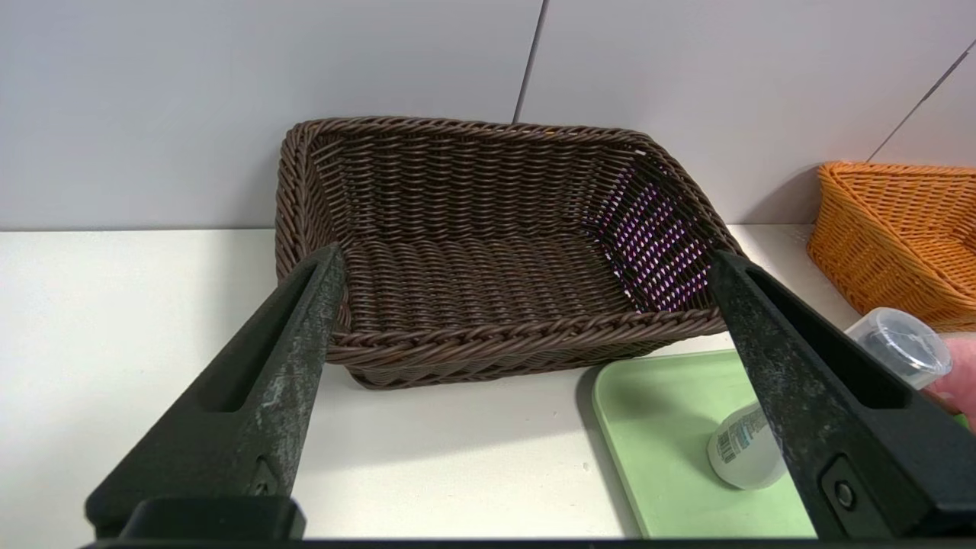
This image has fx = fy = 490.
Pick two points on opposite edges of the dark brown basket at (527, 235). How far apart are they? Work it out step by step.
Physical size ≈ 18.8 cm
Edge pixels: (508, 124), (508, 375)
Size in the image = 375 - 124 = 251 px
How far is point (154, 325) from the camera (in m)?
0.328
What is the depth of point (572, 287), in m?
0.409
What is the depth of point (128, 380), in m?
0.299
